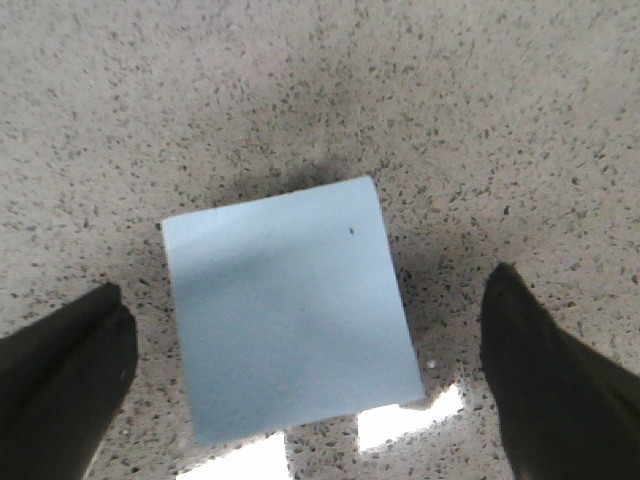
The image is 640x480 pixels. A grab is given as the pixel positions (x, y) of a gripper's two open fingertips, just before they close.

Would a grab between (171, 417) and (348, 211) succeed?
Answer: No

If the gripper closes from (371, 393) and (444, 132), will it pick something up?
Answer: No

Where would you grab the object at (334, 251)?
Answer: [[168, 331], [419, 276]]

